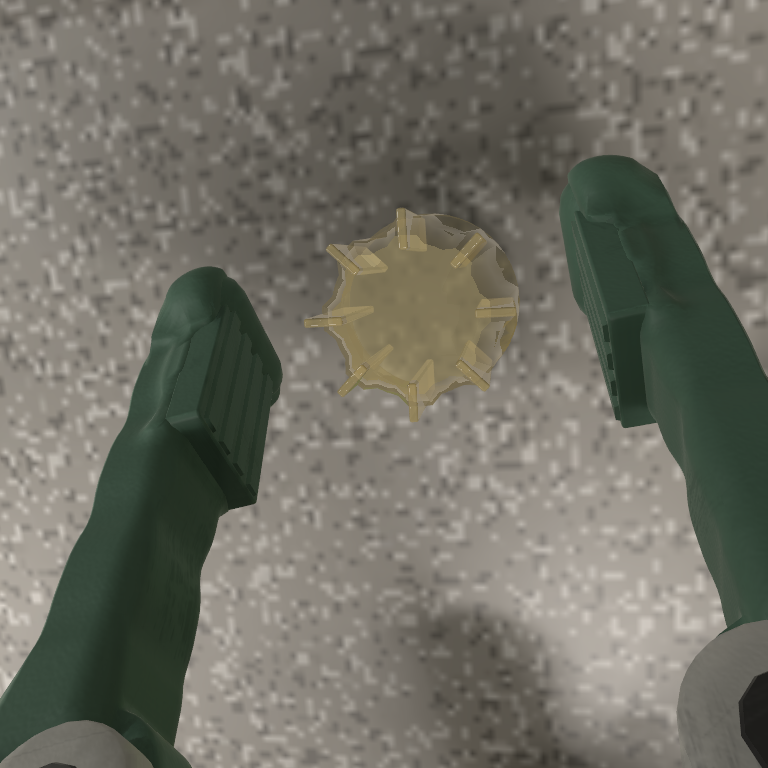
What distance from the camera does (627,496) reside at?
0.174m

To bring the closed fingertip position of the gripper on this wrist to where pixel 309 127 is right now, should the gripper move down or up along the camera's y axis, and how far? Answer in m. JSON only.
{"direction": "up", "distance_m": 0.044}

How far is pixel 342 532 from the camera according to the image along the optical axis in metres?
0.188

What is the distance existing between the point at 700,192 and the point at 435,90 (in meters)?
0.064

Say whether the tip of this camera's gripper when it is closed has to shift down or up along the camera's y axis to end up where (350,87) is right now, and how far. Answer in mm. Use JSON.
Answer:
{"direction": "up", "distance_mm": 52}

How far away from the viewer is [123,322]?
0.618ft

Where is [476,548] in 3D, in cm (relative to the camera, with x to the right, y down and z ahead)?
(2.4, 4.2, 18.3)

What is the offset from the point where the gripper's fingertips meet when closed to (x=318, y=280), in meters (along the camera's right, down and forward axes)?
(-0.021, -0.008, 0.043)

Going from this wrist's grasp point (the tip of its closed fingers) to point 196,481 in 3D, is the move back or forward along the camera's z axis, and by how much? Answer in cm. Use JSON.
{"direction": "back", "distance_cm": 2.5}

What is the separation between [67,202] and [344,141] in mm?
74

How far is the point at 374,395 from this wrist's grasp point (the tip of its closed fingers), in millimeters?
51

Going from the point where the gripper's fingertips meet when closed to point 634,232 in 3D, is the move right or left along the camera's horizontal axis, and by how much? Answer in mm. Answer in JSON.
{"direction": "right", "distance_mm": 33}

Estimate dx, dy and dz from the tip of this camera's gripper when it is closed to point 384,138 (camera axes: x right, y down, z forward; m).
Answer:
(-0.004, -0.040, 0.035)

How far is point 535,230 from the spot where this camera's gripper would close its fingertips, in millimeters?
48

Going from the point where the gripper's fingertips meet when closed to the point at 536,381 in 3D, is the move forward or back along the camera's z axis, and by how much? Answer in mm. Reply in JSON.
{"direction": "forward", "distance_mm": 39}

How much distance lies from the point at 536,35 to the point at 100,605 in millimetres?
145

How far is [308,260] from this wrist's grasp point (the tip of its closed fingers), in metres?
0.050

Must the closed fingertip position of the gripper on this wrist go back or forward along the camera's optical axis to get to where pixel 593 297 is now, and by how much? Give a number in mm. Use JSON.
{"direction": "back", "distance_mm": 33}

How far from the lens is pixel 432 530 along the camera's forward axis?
184 millimetres

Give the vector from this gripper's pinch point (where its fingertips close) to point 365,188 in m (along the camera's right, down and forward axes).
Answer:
(-0.009, -0.029, 0.038)
